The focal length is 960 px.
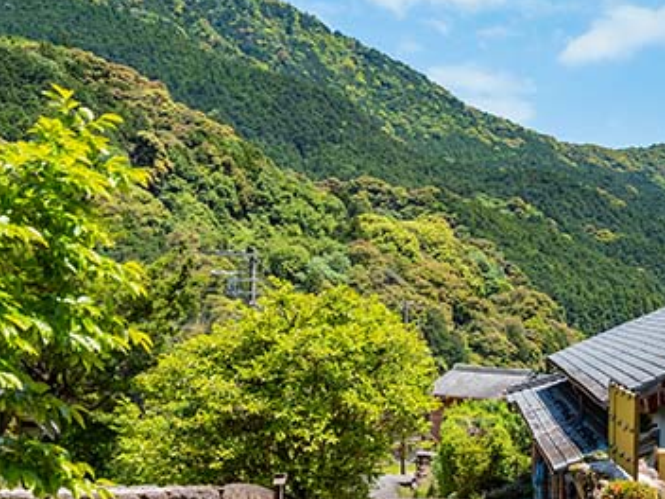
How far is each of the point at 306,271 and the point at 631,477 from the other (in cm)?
4904

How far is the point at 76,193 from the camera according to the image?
18.7 feet

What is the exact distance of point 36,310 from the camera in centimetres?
541

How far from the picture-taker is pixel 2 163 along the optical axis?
5713 mm

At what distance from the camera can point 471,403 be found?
112ft

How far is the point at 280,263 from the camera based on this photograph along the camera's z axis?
61.8 metres

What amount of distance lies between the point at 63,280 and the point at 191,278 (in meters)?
20.3

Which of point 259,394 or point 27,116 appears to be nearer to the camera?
point 259,394

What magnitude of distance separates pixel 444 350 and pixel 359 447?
5052 centimetres

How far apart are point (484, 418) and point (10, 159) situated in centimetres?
2427

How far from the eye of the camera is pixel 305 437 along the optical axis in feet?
44.7

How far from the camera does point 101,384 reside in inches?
910

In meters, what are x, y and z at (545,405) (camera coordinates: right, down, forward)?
(4.96, 3.65, 22.03)

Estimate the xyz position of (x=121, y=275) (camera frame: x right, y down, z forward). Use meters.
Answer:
(-1.27, 0.16, 5.97)

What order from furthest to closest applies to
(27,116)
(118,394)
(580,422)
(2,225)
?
(27,116) → (118,394) → (580,422) → (2,225)

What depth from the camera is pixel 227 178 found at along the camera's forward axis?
246ft

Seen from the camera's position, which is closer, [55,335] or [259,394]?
[55,335]

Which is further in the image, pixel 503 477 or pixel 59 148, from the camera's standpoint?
pixel 503 477

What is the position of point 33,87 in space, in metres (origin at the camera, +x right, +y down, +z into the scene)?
(-22.37, -12.13, 74.98)

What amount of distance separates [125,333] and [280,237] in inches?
2551

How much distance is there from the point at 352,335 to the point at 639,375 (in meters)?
4.76

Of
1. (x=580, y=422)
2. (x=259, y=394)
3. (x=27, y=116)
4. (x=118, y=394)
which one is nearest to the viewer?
(x=259, y=394)

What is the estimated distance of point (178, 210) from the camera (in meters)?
66.6
